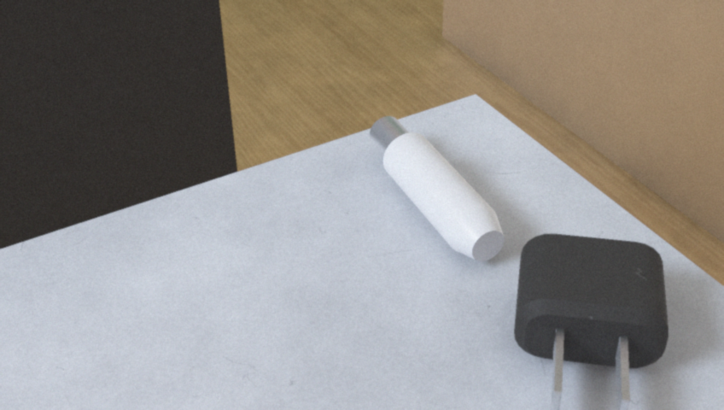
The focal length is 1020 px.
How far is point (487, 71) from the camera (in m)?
1.72
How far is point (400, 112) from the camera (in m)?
1.62
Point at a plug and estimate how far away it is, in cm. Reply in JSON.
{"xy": [438, 190], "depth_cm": 24.6}
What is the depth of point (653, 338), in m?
0.21
